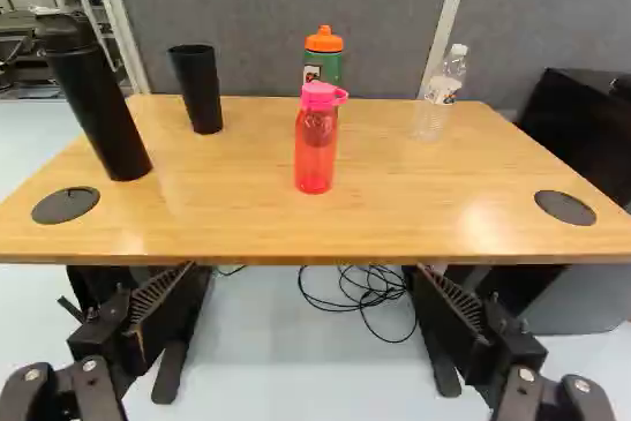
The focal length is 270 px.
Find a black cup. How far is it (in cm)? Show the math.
Pixel: (194, 60)
Opposite edges: (181, 91), (218, 86)
Span in the image = √((218 − 181)² + (91 − 86)²) = 37 px
Real span ≈ 7.4 cm
Distance = focal length × real span / span in the image = 270 × 7.4 / 37 = 54.0 cm
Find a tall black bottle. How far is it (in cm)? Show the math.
Pixel: (73, 52)
Opposite edges: (71, 104), (116, 83)
Span in the image = √((116 − 71)² + (104 − 83)²) = 50 px
Real span ≈ 6.9 cm
Distance = focal length × real span / span in the image = 270 × 6.9 / 50 = 37.3 cm
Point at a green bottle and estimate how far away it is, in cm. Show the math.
Pixel: (322, 58)
Opposite edges: (305, 54), (341, 56)
Span in the image = √((341 − 305)² + (56 − 54)²) = 36 px
Real span ≈ 6.4 cm
Distance = focal length × real span / span in the image = 270 × 6.4 / 36 = 48.0 cm
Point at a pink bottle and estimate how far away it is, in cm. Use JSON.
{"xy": [320, 97], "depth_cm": 37.5}
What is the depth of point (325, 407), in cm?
80.8
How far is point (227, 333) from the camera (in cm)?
96.9
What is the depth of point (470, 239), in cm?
40.6
